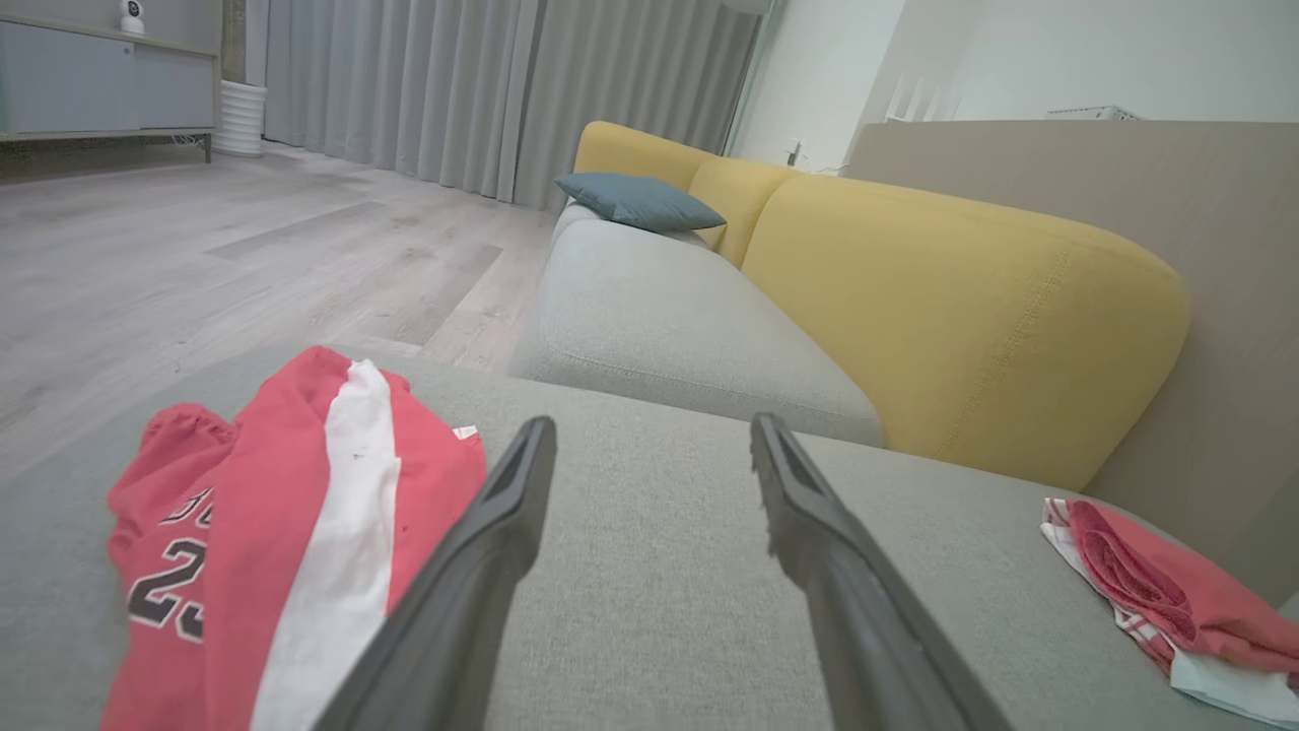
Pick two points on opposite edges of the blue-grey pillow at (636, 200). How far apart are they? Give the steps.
True size ~ 64.3 cm
Endpoints: (556, 180), (725, 222)
Size in pixels = sqrt((725 - 556)**2 + (222 - 180)**2) = 174 px
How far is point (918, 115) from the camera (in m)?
1.71
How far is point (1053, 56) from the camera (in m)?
1.30
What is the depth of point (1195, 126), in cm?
71.0
